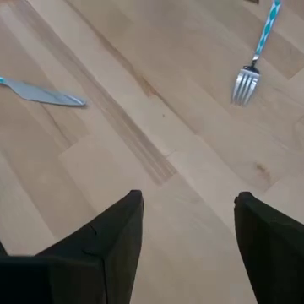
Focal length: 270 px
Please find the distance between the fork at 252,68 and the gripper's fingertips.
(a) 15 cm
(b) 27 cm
b
